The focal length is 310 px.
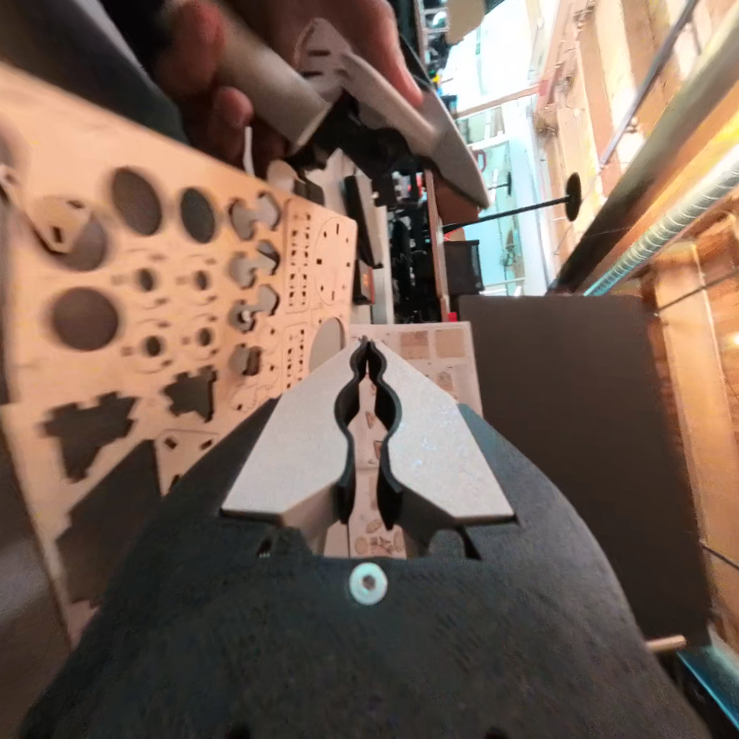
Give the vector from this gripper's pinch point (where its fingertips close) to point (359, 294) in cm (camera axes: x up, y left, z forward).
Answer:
(8.8, 1.4, 27.0)

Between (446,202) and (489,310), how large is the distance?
2023 mm

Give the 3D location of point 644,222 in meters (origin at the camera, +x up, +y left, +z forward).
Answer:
(1.671, -3.134, 3.529)

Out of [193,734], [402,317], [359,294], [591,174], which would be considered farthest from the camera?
[591,174]

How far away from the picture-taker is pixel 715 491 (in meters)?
3.272

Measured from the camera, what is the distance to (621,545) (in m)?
0.391

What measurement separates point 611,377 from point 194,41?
524 millimetres

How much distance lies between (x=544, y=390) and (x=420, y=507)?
40.8 centimetres

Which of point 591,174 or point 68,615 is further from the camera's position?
point 591,174

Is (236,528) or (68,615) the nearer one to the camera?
(236,528)

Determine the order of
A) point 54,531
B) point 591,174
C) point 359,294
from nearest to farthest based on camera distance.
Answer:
point 54,531 → point 359,294 → point 591,174

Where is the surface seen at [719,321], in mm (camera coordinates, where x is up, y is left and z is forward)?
(510, -3759, 3326)

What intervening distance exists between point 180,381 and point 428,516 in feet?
0.468

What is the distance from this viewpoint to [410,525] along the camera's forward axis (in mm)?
75

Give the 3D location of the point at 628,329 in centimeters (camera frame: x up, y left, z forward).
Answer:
(5.8, -37.1, 44.5)

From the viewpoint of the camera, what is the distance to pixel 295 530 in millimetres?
60

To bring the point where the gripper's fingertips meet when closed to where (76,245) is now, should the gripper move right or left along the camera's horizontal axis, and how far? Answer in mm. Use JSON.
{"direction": "left", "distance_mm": 115}

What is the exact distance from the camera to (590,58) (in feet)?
16.365

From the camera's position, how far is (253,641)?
44 millimetres

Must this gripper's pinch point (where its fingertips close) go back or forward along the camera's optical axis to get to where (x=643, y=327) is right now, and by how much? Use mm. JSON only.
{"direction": "forward", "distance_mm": 295}

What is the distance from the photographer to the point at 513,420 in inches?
15.71

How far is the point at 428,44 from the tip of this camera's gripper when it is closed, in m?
3.033

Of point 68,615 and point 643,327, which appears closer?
point 68,615

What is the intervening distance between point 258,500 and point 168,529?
0.017 m

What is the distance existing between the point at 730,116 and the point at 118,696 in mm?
4038

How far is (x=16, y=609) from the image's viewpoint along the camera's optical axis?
0.332 feet

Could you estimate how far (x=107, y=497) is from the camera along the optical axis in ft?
0.424
